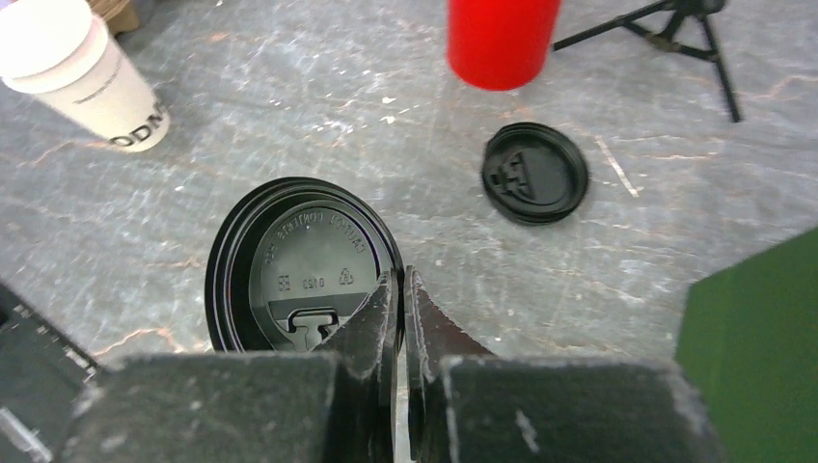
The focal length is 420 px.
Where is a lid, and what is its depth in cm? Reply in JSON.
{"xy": [535, 168], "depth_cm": 36.8}
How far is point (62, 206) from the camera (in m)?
0.416
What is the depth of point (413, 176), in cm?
39.7
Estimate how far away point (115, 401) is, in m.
0.032
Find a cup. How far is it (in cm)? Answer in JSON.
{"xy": [67, 65], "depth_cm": 32.2}
